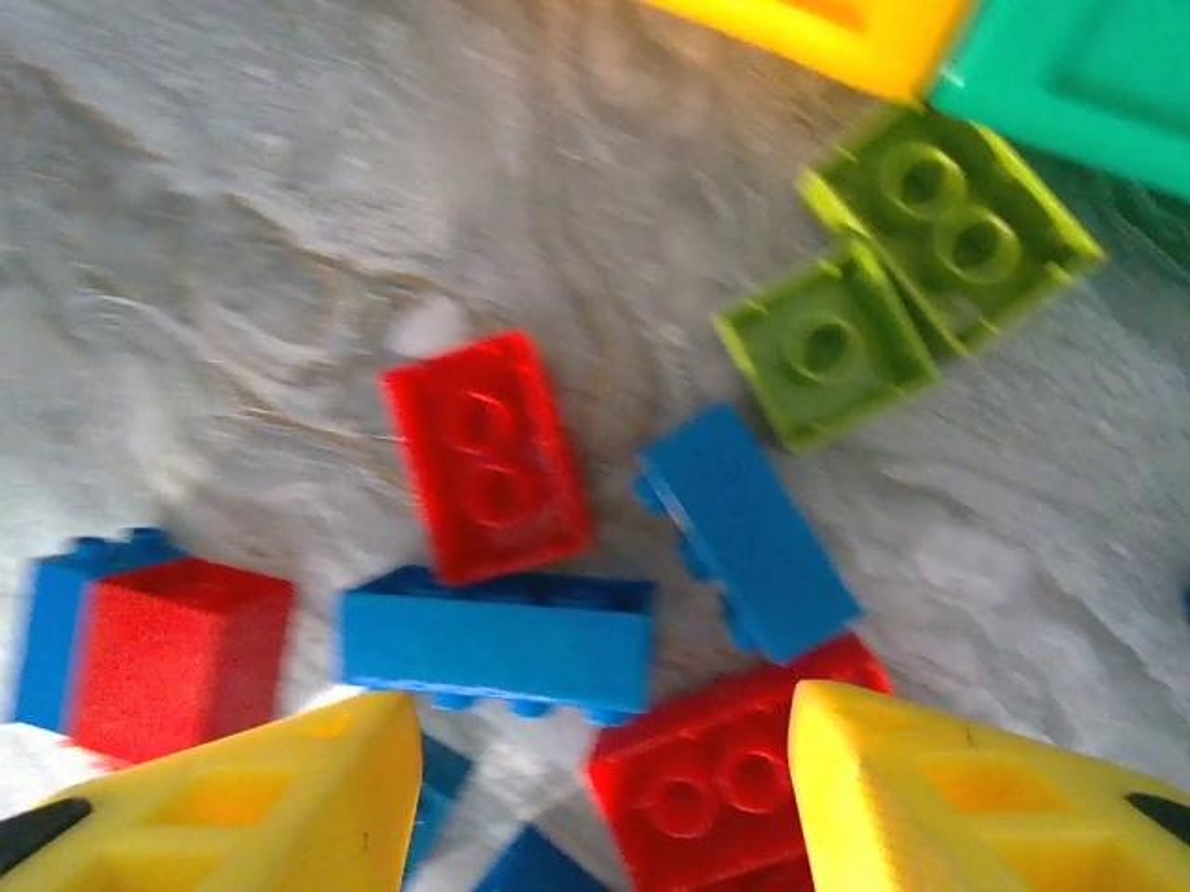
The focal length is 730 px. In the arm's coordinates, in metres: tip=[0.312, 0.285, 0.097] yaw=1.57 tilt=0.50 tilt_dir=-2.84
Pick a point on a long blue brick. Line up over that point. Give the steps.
Long blue brick: at (493, 642)
Going straight down, the gripper lands at: (643, 640)
Offset right in the picture ≈ -0.029 m
Offset up in the picture ≈ 0.000 m
Picture right, in the arm's axes = (cos(yaw), sin(yaw)) = (cos(1.57), sin(1.57)) = (0.001, 1.000)
Picture up, in the arm's axes = (-sin(yaw), cos(yaw)) = (-1.000, 0.001)
Move = offset right × picture right + offset up × picture up = -0.029 × (0.001, 1.000) + 0.000 × (-1.000, 0.001) = (0.000, -0.029) m
New position = tip + move = (0.312, 0.285) + (0.000, -0.029) = (0.312, 0.256) m
Length of the move = √(0.000² + (-0.029)²) = 0.029 m
Lined up already (within 0.02 m)? 0.029 ≥ 0.02, so no
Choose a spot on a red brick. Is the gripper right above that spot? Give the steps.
Red brick: at (727, 790)
Going straight down, the gripper lands at: (643, 640)
Offset right in the picture ≈ 0.015 m
Offset up in the picture ≈ -0.032 m
Picture right, in the arm's axes = (cos(yaw), sin(yaw)) = (cos(1.57), sin(1.57)) = (0.001, 1.000)
Picture up, in the arm's axes = (-sin(yaw), cos(yaw)) = (-1.000, 0.001)
Move = offset right × picture right + offset up × picture up = 0.015 × (0.001, 1.000) + (-0.032) × (-1.000, 0.001) = (0.032, 0.015) m
New position = tip + move = (0.312, 0.285) + (0.032, 0.015) = (0.344, 0.300) m
Length of the move = √(0.032² + 0.015²) = 0.035 m
Lined up (within 0.02 m)? 0.035 ≥ 0.02, so no
